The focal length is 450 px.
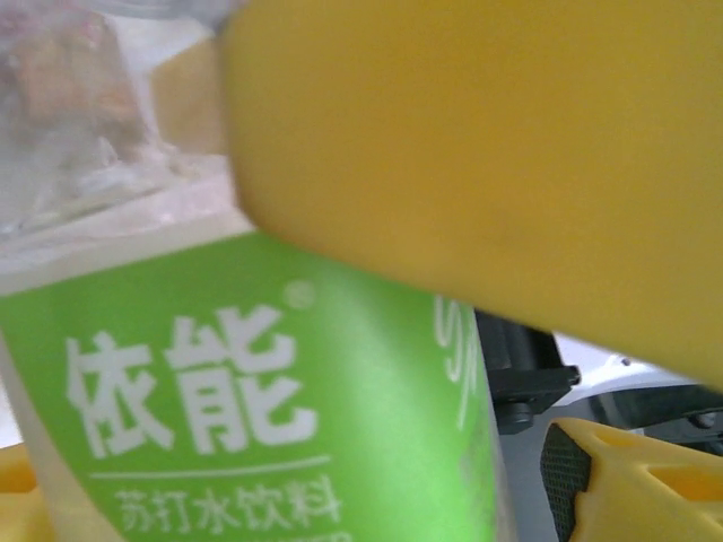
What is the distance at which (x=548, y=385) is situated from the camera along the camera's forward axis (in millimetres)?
288

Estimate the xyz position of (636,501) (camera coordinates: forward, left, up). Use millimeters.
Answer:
(65, -42, -33)

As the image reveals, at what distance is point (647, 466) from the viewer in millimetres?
69

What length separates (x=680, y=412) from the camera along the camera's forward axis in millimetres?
582

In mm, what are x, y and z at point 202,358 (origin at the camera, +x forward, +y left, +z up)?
(51, 18, -10)

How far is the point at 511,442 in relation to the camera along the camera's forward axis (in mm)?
486

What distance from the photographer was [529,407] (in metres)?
0.305

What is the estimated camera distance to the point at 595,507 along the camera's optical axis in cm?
7.5

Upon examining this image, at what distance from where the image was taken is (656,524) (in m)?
0.060

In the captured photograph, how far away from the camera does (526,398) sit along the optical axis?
0.294 metres

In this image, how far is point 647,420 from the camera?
60.9cm

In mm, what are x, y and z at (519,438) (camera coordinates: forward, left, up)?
(497, -186, -184)
